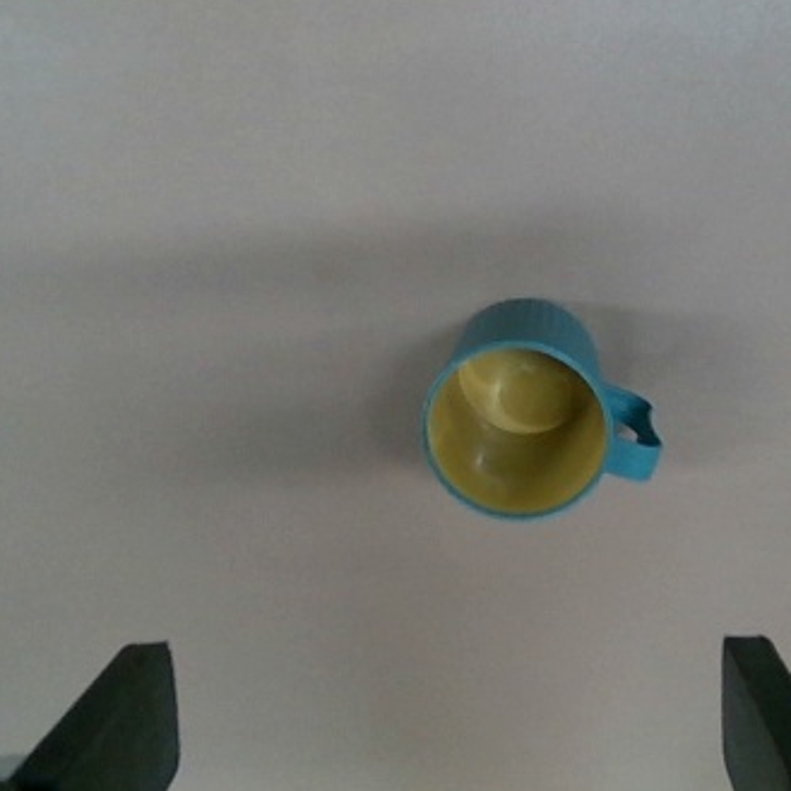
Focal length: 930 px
> Which side of the fingers is the cup on, and how far over?
Best guess: 2.0cm to the right.
> How far does the hand need to go straight ahead to be even with the cup?
That'd be 33.0cm.
